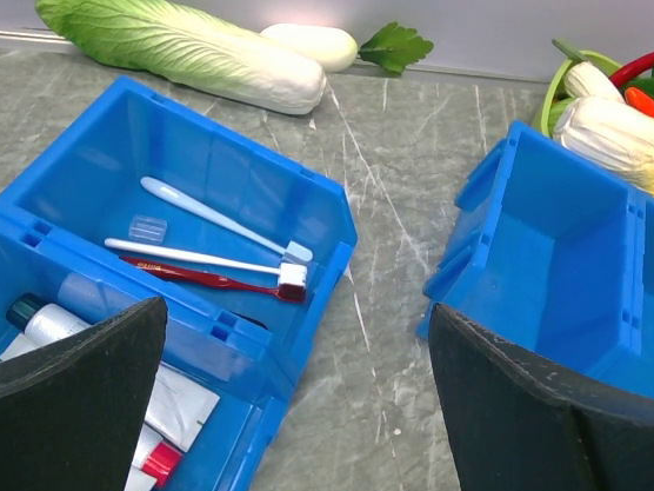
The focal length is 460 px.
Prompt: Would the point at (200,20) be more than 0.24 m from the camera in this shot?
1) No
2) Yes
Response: 2

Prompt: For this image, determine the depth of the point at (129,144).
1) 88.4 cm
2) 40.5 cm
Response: 2

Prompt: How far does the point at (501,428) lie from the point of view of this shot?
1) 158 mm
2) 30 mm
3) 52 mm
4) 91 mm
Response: 4

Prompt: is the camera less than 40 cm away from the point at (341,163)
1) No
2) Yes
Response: 1

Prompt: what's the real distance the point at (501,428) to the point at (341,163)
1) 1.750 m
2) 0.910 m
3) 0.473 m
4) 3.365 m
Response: 3

